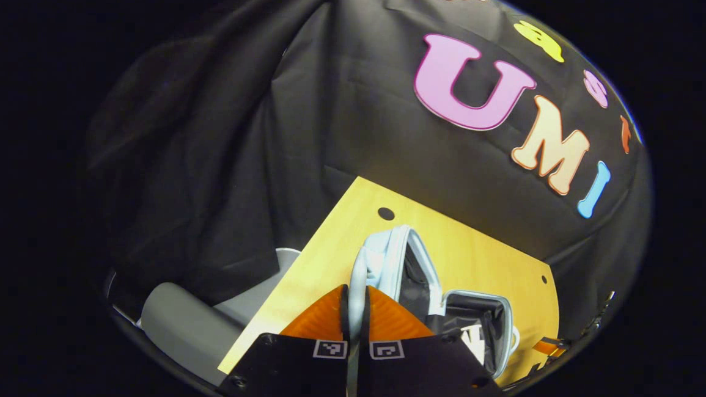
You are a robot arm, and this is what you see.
**What's the camera's distance to pixel (x=447, y=258)?**
The depth at pixel (x=447, y=258) is 0.484 metres.

**Please tell me whether pixel (x=329, y=296) or pixel (x=334, y=267) is farther from the camera.**
Of pixel (x=329, y=296) and pixel (x=334, y=267), the one sitting further away is pixel (x=334, y=267).

**Tell me the distance from the camera to pixel (x=507, y=245).**
The camera sees pixel (x=507, y=245) at a depth of 0.603 metres.

**What's the depth to pixel (x=490, y=312)?**
The z-distance from the camera to pixel (x=490, y=312) is 0.310 metres.

